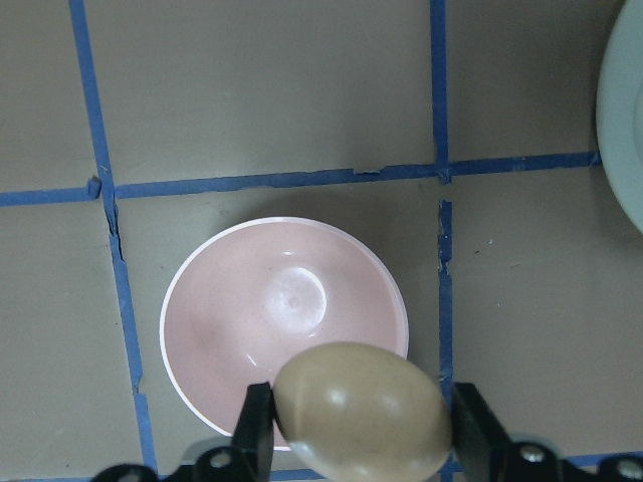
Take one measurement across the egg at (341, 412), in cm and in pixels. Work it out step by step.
Real size: about 5.3 cm
Endpoints: (276, 412), (448, 412)
Apparent size = 448 - 276 = 172 px
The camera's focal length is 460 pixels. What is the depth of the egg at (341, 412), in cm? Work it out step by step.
Depth = focal length * real size / apparent size = 460 * 5.3 / 172 = 14.2 cm
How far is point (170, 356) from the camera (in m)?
0.28
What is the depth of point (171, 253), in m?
0.35
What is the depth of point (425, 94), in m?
0.32
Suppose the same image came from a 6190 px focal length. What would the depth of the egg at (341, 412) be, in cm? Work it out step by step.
Depth = focal length * real size / apparent size = 6190 * 5.3 / 172 = 190.7 cm
